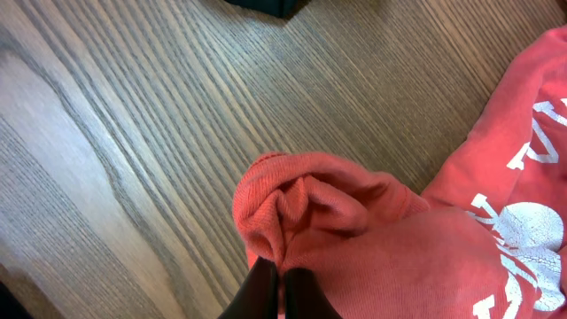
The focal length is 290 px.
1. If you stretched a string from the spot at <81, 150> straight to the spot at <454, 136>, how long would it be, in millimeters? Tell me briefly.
The 3D distance between the spot at <81, 150> and the spot at <454, 136> comes to 256 mm.
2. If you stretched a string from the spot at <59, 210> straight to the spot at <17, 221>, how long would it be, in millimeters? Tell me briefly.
The 3D distance between the spot at <59, 210> and the spot at <17, 221> comes to 33 mm.
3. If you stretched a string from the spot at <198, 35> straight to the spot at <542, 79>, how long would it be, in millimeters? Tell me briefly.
The 3D distance between the spot at <198, 35> and the spot at <542, 79> comes to 215 mm.
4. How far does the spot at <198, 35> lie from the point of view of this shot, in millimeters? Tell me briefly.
The range from the camera to the spot at <198, 35> is 191 mm.
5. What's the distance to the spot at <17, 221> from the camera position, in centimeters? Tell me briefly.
The spot at <17, 221> lies at roughly 20.6 cm from the camera.
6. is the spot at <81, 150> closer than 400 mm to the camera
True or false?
True.
